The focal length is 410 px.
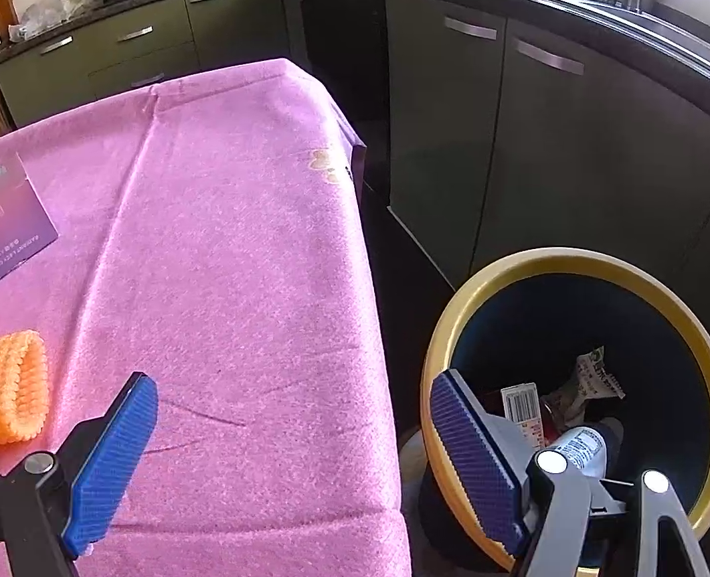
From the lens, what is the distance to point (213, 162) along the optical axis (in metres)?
0.288

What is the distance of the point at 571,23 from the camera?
0.411m

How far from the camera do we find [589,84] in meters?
0.441

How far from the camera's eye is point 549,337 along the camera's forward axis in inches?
12.27

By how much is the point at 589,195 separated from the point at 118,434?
24.60 inches

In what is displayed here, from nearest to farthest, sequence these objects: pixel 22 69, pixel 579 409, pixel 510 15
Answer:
pixel 579 409, pixel 510 15, pixel 22 69

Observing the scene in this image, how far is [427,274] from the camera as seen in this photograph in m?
1.100

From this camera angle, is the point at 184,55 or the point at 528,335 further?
the point at 184,55

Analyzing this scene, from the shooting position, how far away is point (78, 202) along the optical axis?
26.4 centimetres

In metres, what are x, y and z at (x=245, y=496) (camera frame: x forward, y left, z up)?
(0.133, 0.037, -0.077)

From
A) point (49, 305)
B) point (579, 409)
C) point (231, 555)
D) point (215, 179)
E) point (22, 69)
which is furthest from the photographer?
point (22, 69)

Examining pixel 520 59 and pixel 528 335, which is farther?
pixel 520 59

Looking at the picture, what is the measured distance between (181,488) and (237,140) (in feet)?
0.870

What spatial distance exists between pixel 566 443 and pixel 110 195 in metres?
0.377

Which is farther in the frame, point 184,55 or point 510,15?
point 184,55

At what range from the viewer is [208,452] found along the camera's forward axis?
5.67 inches

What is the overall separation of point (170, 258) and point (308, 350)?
0.105m

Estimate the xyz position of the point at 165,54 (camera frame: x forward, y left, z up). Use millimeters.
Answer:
(1348, 738, 960)

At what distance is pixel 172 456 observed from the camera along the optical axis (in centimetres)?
14.2

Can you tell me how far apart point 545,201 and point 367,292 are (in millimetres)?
546

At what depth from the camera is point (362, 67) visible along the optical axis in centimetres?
104.8

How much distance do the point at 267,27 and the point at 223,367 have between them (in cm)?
172.2

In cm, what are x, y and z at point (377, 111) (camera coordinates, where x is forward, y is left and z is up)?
(107.8, -7.4, 49.1)
